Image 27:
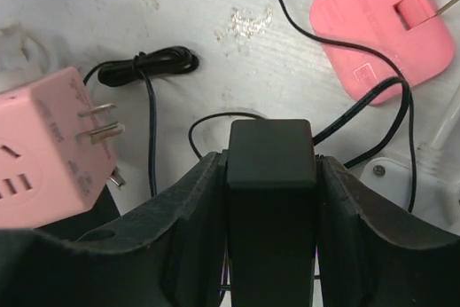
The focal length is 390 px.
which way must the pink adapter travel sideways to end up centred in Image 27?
right

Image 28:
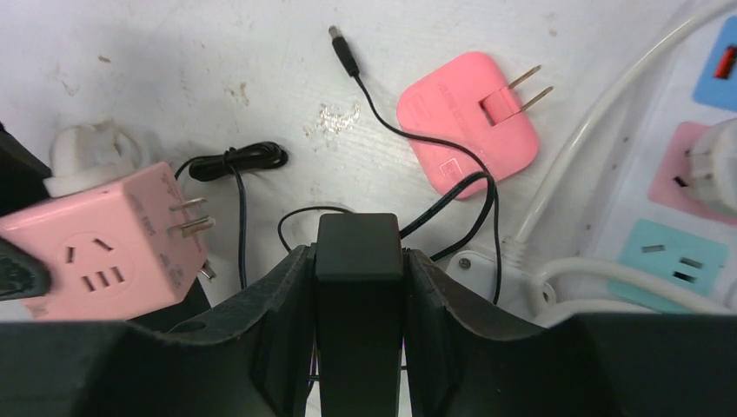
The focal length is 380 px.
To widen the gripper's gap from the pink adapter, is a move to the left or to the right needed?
right

